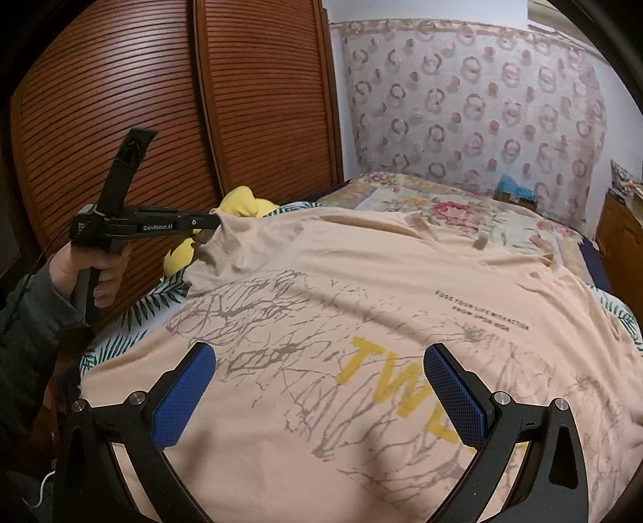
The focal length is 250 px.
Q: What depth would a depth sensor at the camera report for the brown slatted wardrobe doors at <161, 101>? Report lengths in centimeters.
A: 53.1 cm.
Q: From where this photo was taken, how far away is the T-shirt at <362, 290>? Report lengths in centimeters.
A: 27.3 cm.
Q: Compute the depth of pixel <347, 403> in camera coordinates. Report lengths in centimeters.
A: 17.6 cm.
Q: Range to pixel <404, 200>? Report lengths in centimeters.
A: 113.4 cm.
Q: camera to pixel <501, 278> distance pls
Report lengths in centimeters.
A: 25.9 cm.
